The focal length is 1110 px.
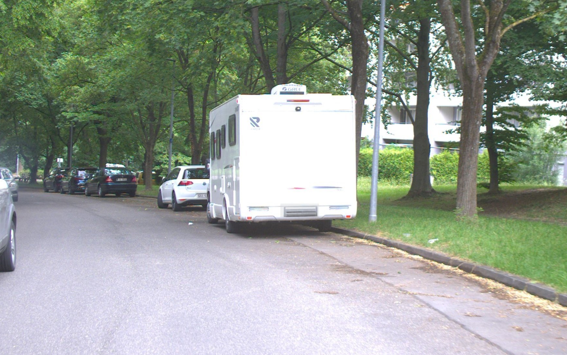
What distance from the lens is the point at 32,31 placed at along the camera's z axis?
41.5 metres

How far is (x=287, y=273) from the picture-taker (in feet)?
49.7

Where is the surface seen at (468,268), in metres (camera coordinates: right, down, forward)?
(2.53, 1.23, 15.19)

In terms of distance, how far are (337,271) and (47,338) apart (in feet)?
21.2

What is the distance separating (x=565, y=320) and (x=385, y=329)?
1.86 metres

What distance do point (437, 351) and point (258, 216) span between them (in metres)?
12.3

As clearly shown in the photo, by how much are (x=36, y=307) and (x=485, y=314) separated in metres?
4.67

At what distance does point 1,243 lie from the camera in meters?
12.8

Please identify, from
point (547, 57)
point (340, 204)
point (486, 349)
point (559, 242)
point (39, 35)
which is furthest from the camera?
point (39, 35)

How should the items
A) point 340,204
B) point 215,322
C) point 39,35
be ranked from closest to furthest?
point 215,322 < point 340,204 < point 39,35

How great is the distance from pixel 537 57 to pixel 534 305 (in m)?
20.1

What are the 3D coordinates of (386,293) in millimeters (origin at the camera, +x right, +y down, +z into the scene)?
(1196, 1338, 12911)

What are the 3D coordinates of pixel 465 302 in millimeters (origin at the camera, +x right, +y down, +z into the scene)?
(1970, 1342, 12010)

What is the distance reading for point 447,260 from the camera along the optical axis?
16.2 metres

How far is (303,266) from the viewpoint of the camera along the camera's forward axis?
16.3 meters

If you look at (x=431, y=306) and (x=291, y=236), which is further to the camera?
(x=291, y=236)

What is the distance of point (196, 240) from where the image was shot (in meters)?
21.4

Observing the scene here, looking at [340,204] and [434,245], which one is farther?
[340,204]

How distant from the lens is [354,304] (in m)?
11.9

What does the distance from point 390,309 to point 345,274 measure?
11.7 feet

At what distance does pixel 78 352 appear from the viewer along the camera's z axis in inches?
352

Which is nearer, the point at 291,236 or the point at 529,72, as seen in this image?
the point at 291,236

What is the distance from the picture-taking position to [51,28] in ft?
128
